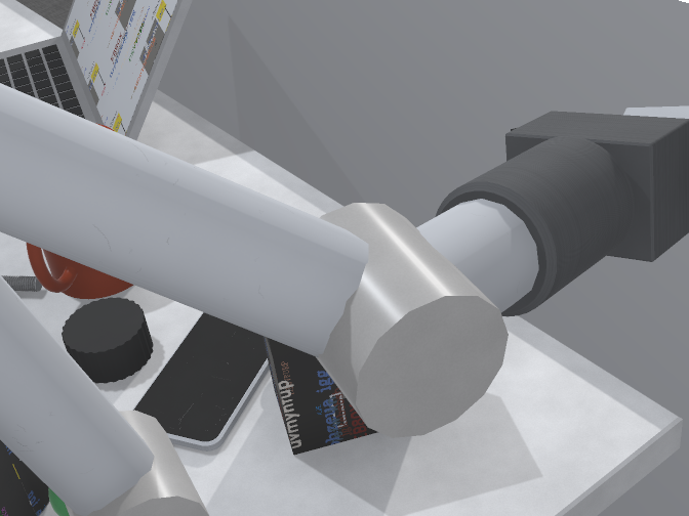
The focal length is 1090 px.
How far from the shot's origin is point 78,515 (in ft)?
1.702

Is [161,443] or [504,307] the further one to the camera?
[161,443]

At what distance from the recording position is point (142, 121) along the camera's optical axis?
93.2 centimetres

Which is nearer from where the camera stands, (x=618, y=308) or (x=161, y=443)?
(x=161, y=443)

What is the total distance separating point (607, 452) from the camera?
655 mm

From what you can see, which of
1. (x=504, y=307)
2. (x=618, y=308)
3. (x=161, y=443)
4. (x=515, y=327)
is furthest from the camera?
(x=618, y=308)

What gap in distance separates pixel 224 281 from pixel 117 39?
0.697 metres

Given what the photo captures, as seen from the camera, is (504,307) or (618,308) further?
(618,308)

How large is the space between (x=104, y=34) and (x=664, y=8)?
53.3cm

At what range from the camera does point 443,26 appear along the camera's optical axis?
98.5cm

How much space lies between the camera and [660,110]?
24.61 inches

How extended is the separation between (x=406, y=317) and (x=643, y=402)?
1.216 feet

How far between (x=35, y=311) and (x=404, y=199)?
0.476 meters

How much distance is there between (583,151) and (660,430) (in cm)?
25.3

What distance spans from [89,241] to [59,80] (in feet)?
2.568

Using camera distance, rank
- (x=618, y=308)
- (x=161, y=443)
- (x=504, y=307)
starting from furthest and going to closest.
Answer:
(x=618, y=308)
(x=161, y=443)
(x=504, y=307)

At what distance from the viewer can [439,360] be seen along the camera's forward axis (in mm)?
376

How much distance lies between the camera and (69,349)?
0.746 m

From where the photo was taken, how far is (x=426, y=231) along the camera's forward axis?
0.414 metres

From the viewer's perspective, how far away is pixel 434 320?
36.5 centimetres

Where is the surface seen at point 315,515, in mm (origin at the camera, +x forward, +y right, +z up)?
(642, -17, -151)

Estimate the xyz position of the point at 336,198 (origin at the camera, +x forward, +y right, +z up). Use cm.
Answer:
(130.2, -0.9, 7.1)

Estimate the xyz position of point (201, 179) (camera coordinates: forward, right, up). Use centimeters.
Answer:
(37.1, -4.9, 2.7)
